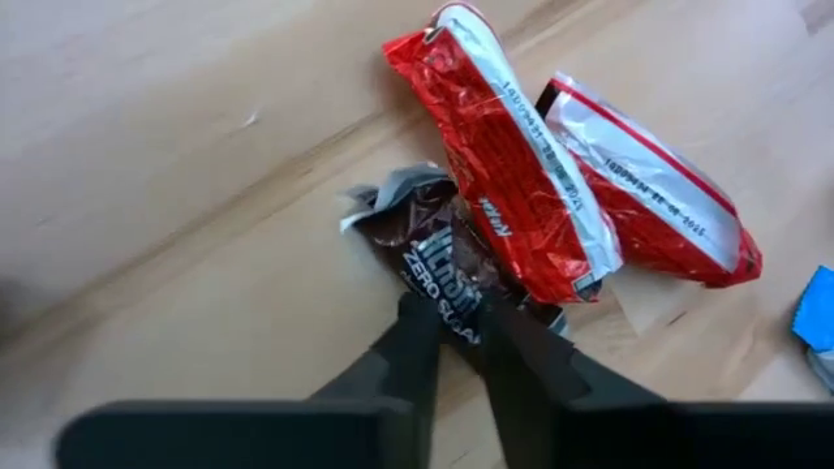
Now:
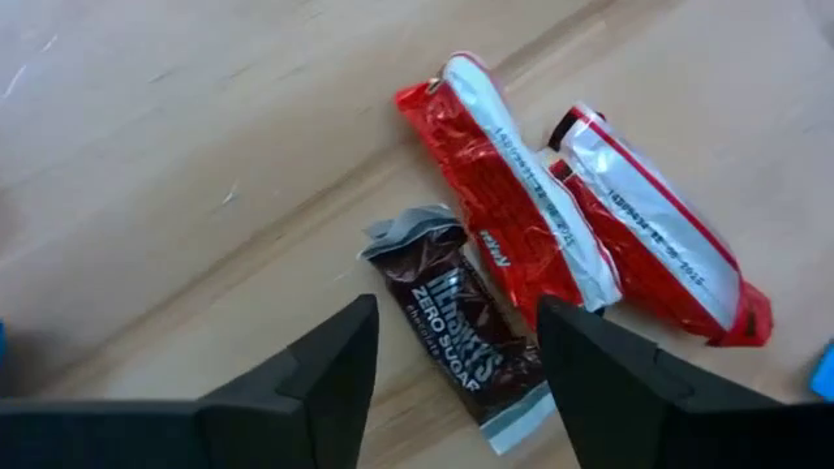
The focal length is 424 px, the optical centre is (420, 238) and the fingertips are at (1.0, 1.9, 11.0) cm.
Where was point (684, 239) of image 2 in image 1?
[684, 195]
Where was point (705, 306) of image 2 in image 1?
[709, 254]
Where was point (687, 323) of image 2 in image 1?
[693, 273]
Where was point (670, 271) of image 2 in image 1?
[674, 228]
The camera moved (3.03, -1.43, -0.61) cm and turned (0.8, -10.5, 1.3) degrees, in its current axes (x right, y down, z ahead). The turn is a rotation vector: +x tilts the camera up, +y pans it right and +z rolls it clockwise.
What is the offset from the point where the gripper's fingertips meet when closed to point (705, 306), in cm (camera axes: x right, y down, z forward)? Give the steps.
In image 1: (709, 254)
Lens distortion: small
Corrected for the turn = (709, 254) rotated by (-0.8, 10.5, -1.3) degrees = (841, 254)
Shift in x = 841 − 705 = 136 px
Pixels from centre = 841 − 420 = 421 px
Depth = (focal length × move right − pixels from centre × move ahead) ÷ shift = (424 × 3.03 − 421 × (-0.61)) ÷ 136 = (1284.72 − (-256.81)) ÷ 136 = 1541.53 ÷ 136 = 11.3 cm
Right of the camera = (x − centre x) × depth ÷ focal length = (705 − 420) × 11.3 ÷ 424 = 7.6 cm
Down from the camera = (y − centre y) × depth ÷ focal length = (306 − 238) × 11.3 ÷ 424 = 1.8 cm
From the fingertips = (right, down, depth) − fingertips = (7.6, 1.8, 11.3) − (1.0, 1.9, 11.0) = (6.6, -0.1, 0.3) cm
Is that point where the fingertips would close? no
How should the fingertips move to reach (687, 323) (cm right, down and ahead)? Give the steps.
In image 1: (693, 273)
Lens distortion: small
Corrected for the turn = (693, 273) rotated by (-0.8, 10.5, -1.3) degrees = (821, 277)
Shift in x = 821 − 687 = 134 px
Pixels from centre = 821 − 420 = 401 px
Depth = (focal length × move right − pixels from centre × move ahead) ÷ shift = (424 × 3.03 − 401 × (-0.61)) ÷ 134 = (1284.72 − (-244.61)) ÷ 134 = 1529.33 ÷ 134 = 11.4 cm
Right of the camera = (x − centre x) × depth ÷ focal length = (687 − 420) × 11.4 ÷ 424 = 7.2 cm
Down from the camera = (y − centre y) × depth ÷ focal length = (323 − 238) × 11.4 ÷ 424 = 2.3 cm
From the fingertips = (right, down, depth) − fingertips = (7.2, 2.3, 11.4) − (1.0, 1.9, 11.0) = (6.2, 0.4, 0.4) cm
Is that point where the fingertips would close? no
